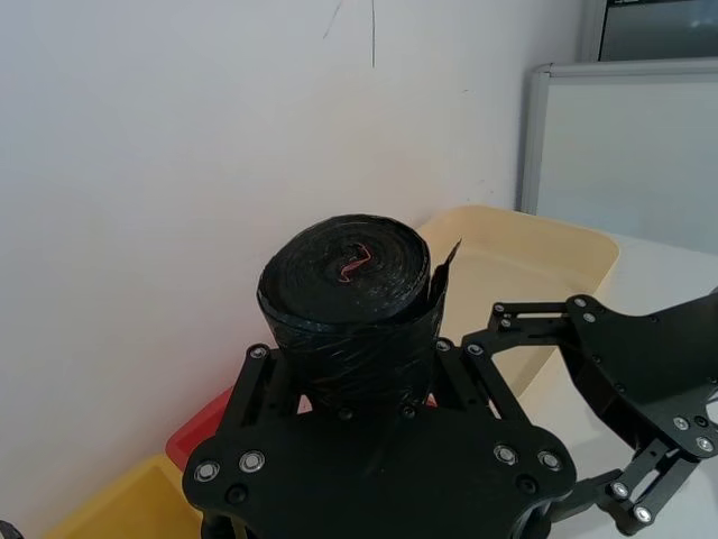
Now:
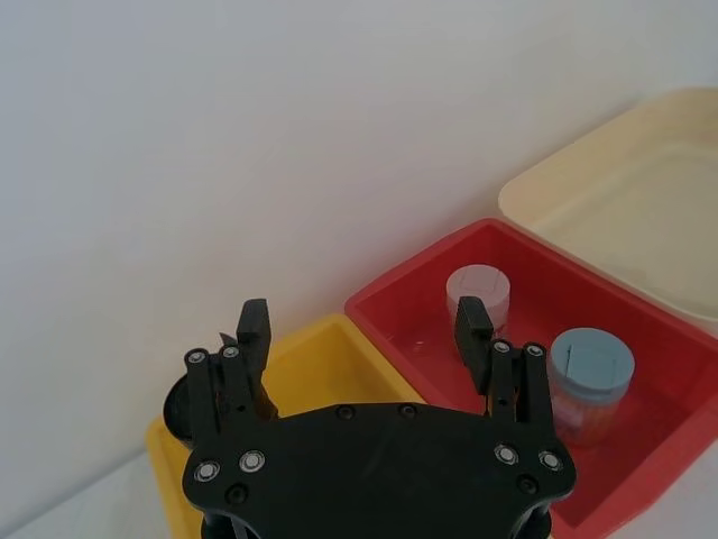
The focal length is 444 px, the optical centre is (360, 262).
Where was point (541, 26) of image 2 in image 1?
[349, 159]
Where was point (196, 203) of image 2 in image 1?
out of view
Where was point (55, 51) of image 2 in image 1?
out of view
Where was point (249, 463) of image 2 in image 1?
on the gripper
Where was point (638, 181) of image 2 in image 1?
[456, 275]
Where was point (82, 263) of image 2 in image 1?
out of view
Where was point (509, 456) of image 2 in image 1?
on the gripper
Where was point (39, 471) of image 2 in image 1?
out of view
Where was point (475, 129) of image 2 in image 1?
hidden
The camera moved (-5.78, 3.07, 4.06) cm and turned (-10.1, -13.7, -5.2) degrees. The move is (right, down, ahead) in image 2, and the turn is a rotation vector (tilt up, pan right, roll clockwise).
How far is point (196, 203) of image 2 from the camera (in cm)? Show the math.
In image 1: out of view, so can't triangulate
Depth by eye ≈ 32.1 cm
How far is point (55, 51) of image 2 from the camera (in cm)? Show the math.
In image 1: out of view, so can't triangulate
Depth by eye ≈ 24.4 cm
